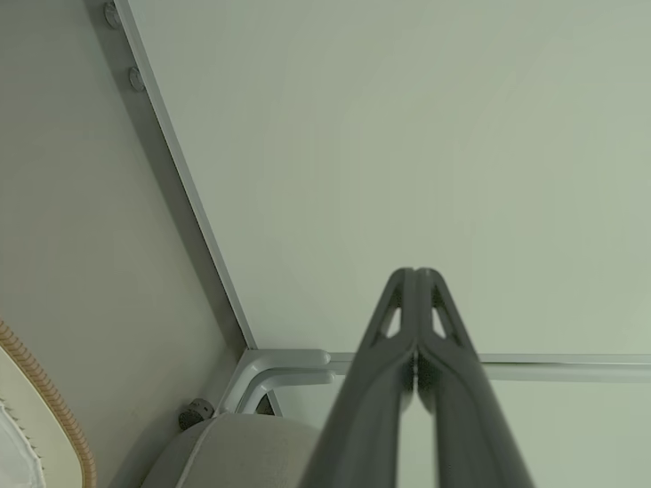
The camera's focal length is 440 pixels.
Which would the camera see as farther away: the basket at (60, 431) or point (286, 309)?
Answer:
Point (286, 309)
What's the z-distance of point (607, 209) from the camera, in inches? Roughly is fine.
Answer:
24in
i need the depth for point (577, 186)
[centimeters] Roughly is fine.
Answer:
60cm
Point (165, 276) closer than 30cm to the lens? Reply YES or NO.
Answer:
NO
